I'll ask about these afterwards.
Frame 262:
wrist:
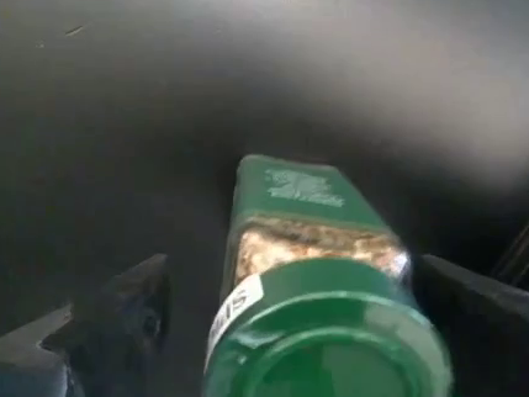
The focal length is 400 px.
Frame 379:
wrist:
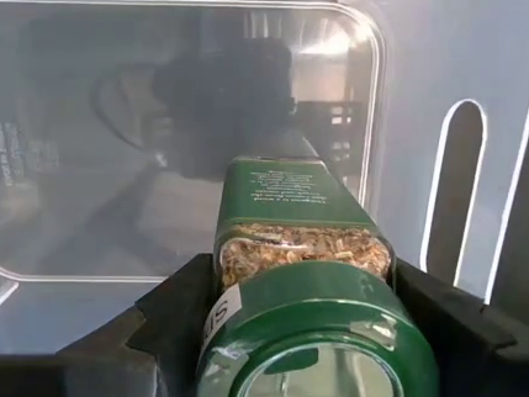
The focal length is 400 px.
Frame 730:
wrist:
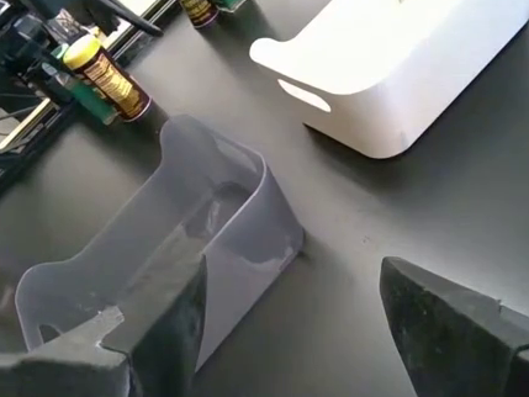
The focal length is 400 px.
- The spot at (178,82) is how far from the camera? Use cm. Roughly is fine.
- 55 centimeters
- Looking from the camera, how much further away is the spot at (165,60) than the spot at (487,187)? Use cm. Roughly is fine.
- 35 centimeters
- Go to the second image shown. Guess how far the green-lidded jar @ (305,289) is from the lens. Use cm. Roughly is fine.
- 7 centimeters
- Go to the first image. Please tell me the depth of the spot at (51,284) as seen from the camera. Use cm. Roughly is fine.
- 18 centimeters
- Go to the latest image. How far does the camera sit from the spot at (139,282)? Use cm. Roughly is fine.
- 37 centimeters
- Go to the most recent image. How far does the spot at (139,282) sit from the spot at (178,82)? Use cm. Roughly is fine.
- 30 centimeters
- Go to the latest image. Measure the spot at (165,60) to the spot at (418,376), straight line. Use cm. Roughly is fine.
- 61 centimeters
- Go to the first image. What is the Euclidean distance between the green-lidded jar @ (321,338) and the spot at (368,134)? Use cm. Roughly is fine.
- 11 centimeters
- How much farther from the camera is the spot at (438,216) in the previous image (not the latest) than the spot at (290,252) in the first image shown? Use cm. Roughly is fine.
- 8 centimeters
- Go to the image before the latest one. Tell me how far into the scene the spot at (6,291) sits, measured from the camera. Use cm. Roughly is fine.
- 18 centimeters
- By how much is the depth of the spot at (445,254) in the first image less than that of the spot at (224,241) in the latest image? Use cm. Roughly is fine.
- 6 centimeters
